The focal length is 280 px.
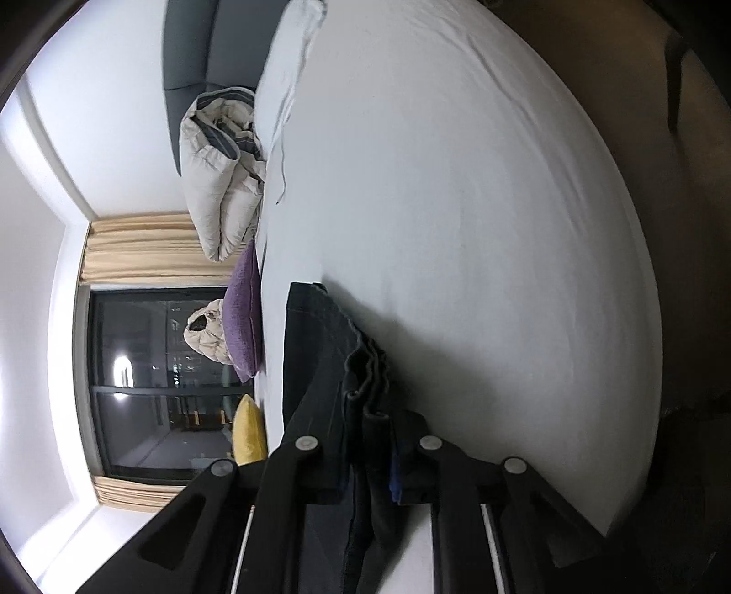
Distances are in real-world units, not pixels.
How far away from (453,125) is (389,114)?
0.244ft

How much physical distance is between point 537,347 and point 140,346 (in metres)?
3.183

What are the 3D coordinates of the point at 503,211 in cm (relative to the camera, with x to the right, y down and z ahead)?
(5.5, -4.0, 9.6)

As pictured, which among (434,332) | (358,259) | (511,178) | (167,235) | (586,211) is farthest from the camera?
(167,235)

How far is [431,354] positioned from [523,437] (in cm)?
6.7

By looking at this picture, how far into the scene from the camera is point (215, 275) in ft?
7.275

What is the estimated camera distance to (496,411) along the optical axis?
0.344 ft

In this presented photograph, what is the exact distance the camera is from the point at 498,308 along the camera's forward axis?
10.4 centimetres

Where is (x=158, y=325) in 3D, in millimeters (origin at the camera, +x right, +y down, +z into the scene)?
(-2121, 125, 2326)

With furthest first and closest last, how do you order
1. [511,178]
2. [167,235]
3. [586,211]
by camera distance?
[167,235], [511,178], [586,211]

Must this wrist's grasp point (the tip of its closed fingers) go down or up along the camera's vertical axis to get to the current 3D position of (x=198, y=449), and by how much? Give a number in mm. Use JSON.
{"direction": "down", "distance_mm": 1447}

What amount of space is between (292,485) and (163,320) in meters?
3.081

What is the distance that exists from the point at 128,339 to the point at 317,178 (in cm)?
300.2

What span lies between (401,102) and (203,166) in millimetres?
1153

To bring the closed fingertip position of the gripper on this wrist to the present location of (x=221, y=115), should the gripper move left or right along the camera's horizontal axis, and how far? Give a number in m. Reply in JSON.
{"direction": "left", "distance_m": 0.691}

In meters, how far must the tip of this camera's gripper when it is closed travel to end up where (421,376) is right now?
0.038

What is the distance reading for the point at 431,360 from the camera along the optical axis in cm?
14.5

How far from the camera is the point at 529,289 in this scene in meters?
0.090

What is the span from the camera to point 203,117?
0.881m

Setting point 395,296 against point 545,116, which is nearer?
point 545,116

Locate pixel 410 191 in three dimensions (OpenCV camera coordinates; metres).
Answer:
(0.026, -0.070, 0.150)

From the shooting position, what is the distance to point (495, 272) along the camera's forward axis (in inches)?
4.08

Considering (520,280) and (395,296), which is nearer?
(520,280)

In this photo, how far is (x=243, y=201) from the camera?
3.774 feet

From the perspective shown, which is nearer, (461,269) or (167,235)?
(461,269)

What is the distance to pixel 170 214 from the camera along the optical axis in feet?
6.808

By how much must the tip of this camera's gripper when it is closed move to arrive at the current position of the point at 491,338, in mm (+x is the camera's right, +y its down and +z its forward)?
(51, -26, -21)
